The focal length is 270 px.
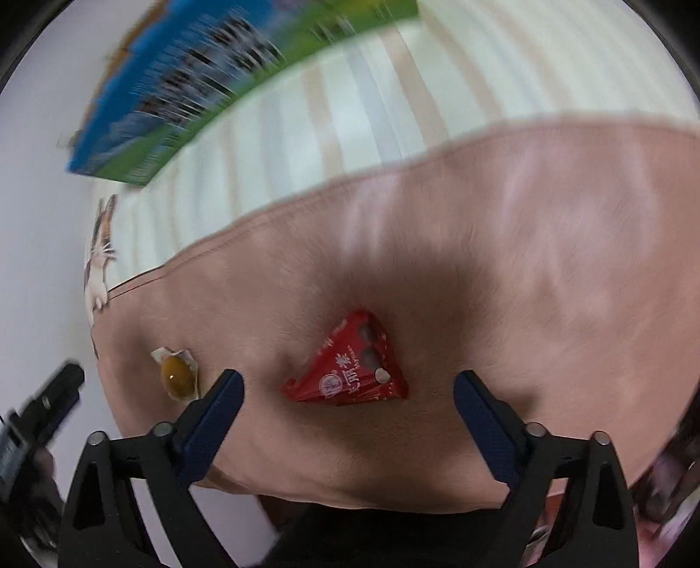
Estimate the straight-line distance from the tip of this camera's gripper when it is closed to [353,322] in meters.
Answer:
0.036

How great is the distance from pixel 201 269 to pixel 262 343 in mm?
90

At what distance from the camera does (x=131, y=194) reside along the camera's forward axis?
9.94 inches

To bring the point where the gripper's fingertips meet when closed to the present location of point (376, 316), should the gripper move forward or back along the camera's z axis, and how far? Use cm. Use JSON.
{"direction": "forward", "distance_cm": 3.0}

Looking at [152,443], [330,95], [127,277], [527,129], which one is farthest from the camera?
[127,277]

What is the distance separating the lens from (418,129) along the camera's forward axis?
0.456 feet

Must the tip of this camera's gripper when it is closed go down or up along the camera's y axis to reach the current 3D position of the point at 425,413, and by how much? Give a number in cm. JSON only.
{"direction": "down", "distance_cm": 3.9}

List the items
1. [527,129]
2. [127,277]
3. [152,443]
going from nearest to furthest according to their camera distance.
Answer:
[152,443] → [527,129] → [127,277]

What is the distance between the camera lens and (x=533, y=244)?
0.116m

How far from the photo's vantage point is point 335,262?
0.168 meters

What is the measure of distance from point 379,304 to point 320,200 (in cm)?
7.8

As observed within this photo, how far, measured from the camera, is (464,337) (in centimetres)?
13.8

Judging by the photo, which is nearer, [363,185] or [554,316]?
[554,316]

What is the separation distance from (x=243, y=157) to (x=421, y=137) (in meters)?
0.139

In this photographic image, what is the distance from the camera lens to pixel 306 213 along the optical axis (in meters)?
0.173

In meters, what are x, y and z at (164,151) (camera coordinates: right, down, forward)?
(-0.188, -0.149, 0.203)

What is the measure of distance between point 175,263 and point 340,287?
0.583 ft

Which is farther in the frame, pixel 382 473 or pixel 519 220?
pixel 382 473

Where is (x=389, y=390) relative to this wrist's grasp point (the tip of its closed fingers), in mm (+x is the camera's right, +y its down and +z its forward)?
(24, 20, 21)

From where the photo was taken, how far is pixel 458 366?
0.468 ft

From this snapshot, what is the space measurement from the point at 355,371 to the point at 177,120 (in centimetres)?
26.0

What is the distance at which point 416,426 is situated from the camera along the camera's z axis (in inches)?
6.28

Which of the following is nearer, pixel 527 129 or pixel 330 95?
pixel 527 129

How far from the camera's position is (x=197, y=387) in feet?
0.775

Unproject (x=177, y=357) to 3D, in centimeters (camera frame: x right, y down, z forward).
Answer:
(-17.2, 6.3, 23.2)

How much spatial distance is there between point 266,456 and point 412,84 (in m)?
0.326

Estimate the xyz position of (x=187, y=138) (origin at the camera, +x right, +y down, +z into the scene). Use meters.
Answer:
(-0.158, -0.156, 0.201)
